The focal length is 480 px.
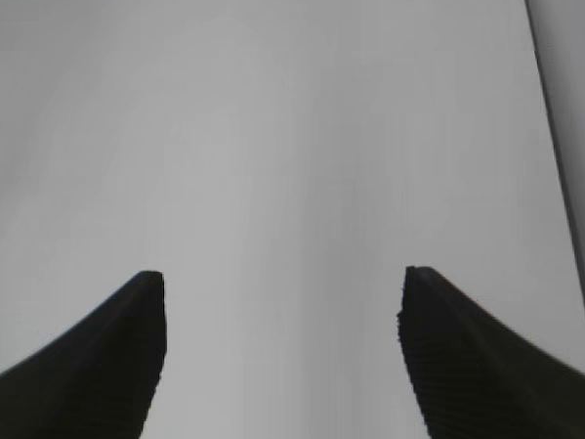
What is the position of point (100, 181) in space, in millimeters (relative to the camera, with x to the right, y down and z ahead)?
(-171, -34, 426)

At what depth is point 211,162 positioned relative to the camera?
43.4 cm

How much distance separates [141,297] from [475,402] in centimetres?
6.7

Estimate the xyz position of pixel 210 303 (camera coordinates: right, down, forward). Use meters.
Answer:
(-0.070, 0.071, 0.409)

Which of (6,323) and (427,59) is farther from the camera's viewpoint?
(427,59)

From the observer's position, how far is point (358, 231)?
1.398 ft

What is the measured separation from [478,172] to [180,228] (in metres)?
0.274

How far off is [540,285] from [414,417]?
15.7cm

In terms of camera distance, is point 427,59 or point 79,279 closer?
point 79,279

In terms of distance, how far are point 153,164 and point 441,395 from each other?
0.376 meters

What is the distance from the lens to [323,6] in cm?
47.1

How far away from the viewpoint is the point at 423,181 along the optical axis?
1.435 feet

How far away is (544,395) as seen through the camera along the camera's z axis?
0.227ft

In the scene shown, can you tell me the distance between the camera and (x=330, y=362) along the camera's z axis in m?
0.404

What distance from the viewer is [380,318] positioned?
0.412 metres

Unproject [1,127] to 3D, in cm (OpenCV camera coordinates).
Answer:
(-26.2, -8.3, 43.2)

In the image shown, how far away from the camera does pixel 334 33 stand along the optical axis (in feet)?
1.527

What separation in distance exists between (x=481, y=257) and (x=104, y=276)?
1.070ft

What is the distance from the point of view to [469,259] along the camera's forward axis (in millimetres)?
424

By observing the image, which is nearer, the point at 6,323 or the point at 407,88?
the point at 6,323

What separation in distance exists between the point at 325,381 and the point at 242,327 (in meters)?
0.082
